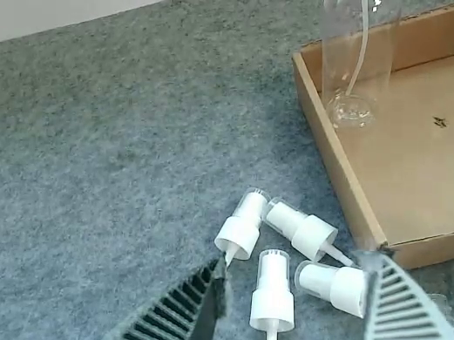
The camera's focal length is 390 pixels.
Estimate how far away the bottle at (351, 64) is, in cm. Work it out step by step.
Physical size ≈ 4.2 cm
Opposite edges: (322, 64), (391, 64)
Apparent size = 391 − 322 = 69 px
Distance from the camera = focal length × physical size ÷ apparent size = 390 × 4.2 ÷ 69 = 23.7 cm
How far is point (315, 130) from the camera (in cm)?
25.8
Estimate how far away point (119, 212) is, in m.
0.272
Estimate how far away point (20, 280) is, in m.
0.257
